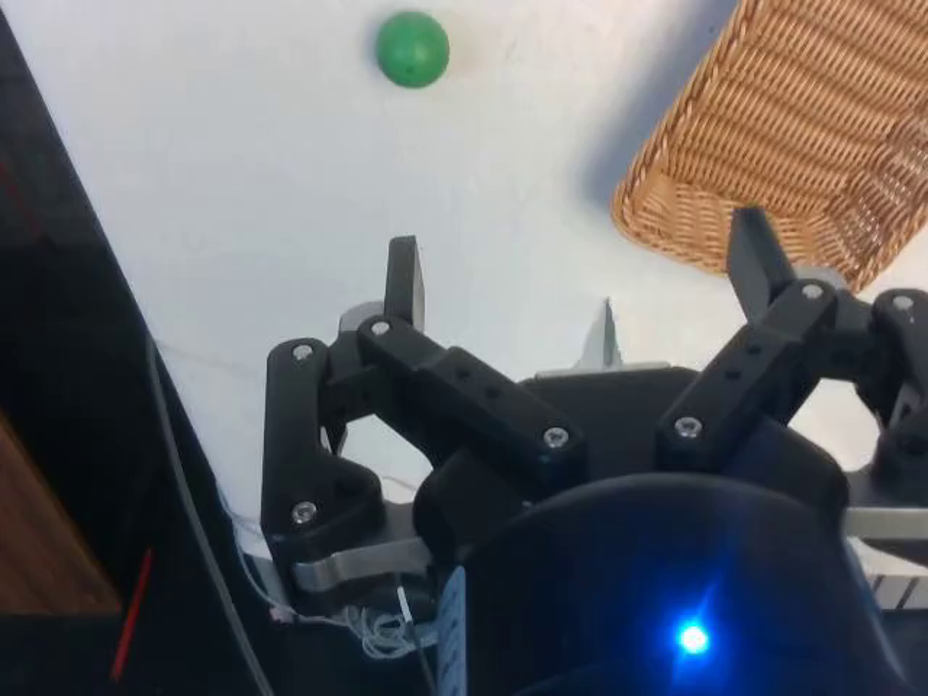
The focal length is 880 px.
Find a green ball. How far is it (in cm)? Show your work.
Position in the image: (412, 48)
Endpoints: (374, 50), (450, 50)
Apparent size = 450 − 374 = 76 px
Physical size ≈ 4.5 cm
Depth = focal length × physical size / apparent size = 880 × 4.5 / 76 = 52.1 cm
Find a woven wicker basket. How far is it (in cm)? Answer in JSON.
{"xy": [783, 137], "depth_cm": 57.7}
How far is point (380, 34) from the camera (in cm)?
52.6
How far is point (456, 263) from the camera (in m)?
0.676
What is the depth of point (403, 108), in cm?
58.4
